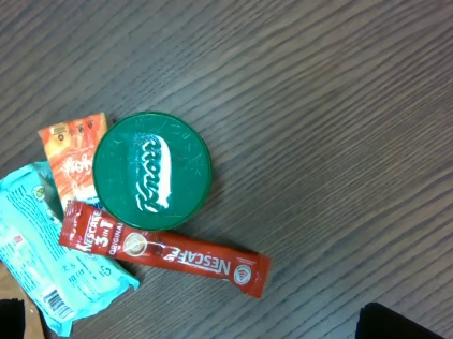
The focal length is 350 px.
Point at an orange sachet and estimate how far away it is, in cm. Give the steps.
Position in the image: (72, 150)
Edge pixels: (71, 121), (91, 203)
Span in the image = √((91 - 71)² + (203 - 121)²) = 84 px
Real span ≈ 6.1 cm
Distance from the camera = focal length × real span / span in the image = 350 × 6.1 / 84 = 25.4 cm
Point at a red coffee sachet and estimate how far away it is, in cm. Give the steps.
Position in the image: (163, 249)
Edge pixels: (64, 222), (266, 278)
Span in the image = √((266 - 64)² + (278 - 222)²) = 210 px
Real span ≈ 15.4 cm
Distance from the camera = focal length × real span / span in the image = 350 × 15.4 / 210 = 25.7 cm
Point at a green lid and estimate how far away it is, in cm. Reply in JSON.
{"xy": [150, 171], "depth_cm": 19.1}
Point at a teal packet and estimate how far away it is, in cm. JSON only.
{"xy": [41, 247], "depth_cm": 25.9}
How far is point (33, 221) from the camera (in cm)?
25.6
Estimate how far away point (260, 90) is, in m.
0.27
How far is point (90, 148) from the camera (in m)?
0.25
